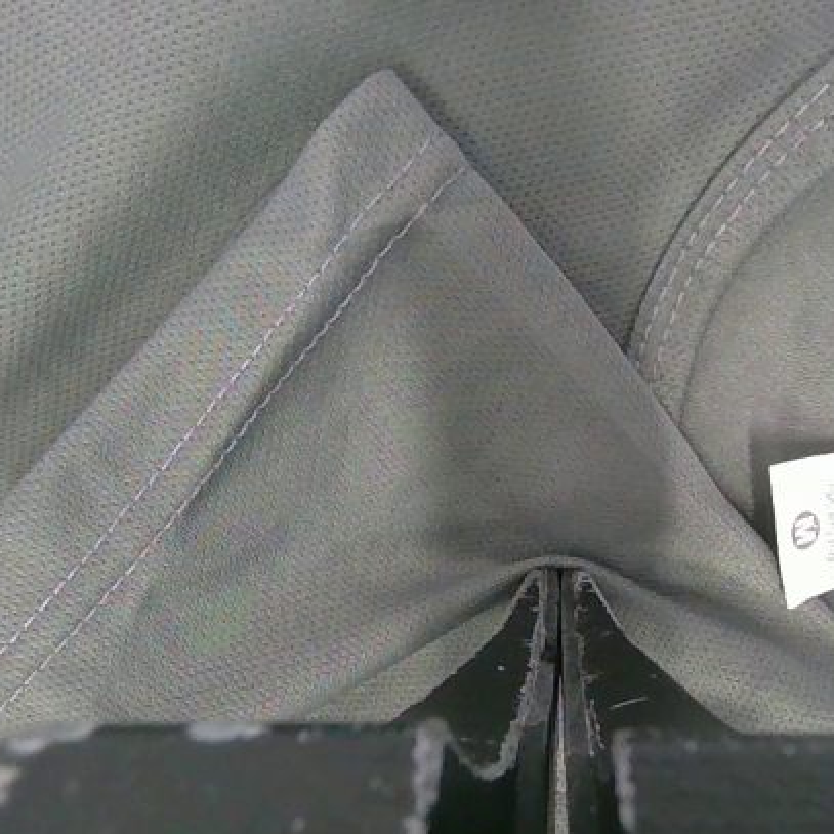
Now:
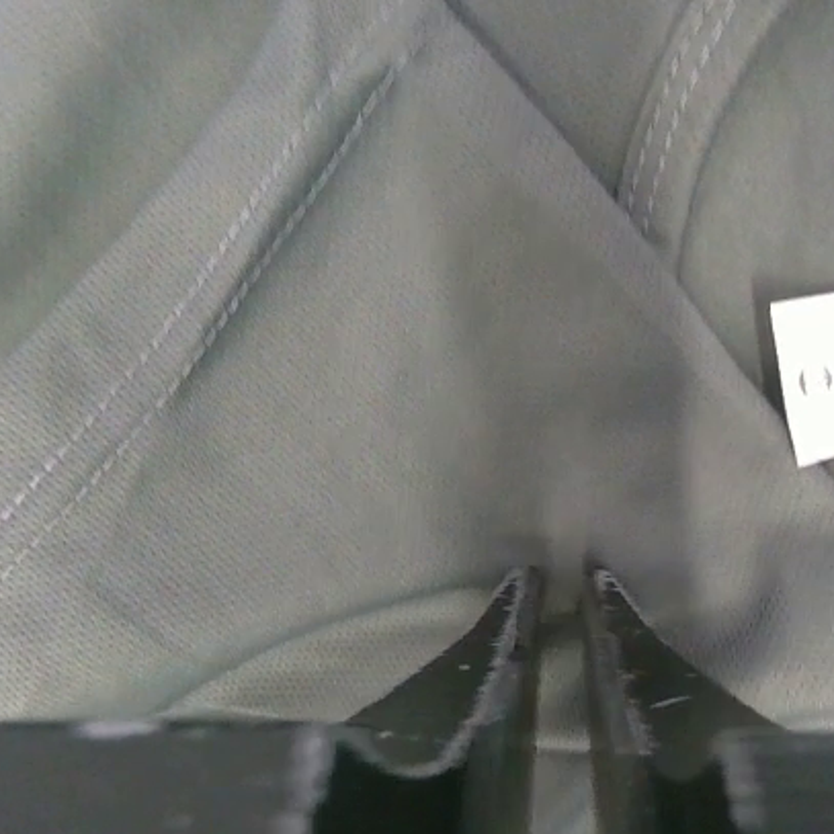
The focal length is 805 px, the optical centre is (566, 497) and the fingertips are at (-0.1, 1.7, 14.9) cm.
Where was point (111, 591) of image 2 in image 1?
[121, 706]
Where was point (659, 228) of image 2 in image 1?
[665, 374]
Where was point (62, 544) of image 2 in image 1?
[71, 664]
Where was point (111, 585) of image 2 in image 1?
[121, 700]
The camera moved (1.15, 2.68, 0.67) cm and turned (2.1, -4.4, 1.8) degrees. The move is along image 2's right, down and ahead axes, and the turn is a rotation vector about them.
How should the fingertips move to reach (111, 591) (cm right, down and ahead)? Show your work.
Match in image 1: (121, 706)
Lens distortion: small
With the camera's turn undone = (121, 706) rotated by (-2.1, 4.4, -1.8) degrees = (201, 742)
Disparity in y = 742 - 591 = 151 px
Pixels from centre = 742 - 497 = 245 px
Depth = (focal length × move down - pixels from centre × move ahead) / disparity = (805 × 2.68 - 245 × 0.67) / 151 = (2157.4 - 164.15) / 151 = 1993.25 / 151 = 13.2 cm
Right of the camera ≈ -7.6 cm
Down from the camera ≈ 1.6 cm
Offset = (right, down, depth) - fingertips = (-7.6, 1.6, 13.2) - (-0.1, 1.7, 14.9) = (-7.5, -0.1, -1.7) cm
Between the fingers? no
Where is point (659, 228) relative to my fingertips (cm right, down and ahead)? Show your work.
Match in image 1: (665, 374)
Lens distortion: small
With the camera's turn undone = (665, 374) rotated by (-2.1, 4.4, -1.8) degrees = (724, 399)
Disparity in y = 399 - 228 = 171 px
Pixels from centre = 399 - 497 = -98 px
Depth = (focal length × move down - pixels from centre × move ahead) / disparity = (805 × 2.68 - (-98) × 0.67) / 171 = (2157.4 - (-65.66)) / 171 = 2223.06 / 171 = 13.0 cm
Right of the camera = (x - centre x) × depth / focal length = (659 - 566) × 13.0 / 805 = 1.5 cm
Down from the camera = (y - centre y) × depth / focal length = (228 - 497) × 13.0 / 805 = -4.3 cm
Offset = (right, down, depth) - fingertips = (1.5, -4.3, 13.0) - (-0.1, 1.7, 14.9) = (1.6, -6.0, -1.9) cm
Between the fingers? no
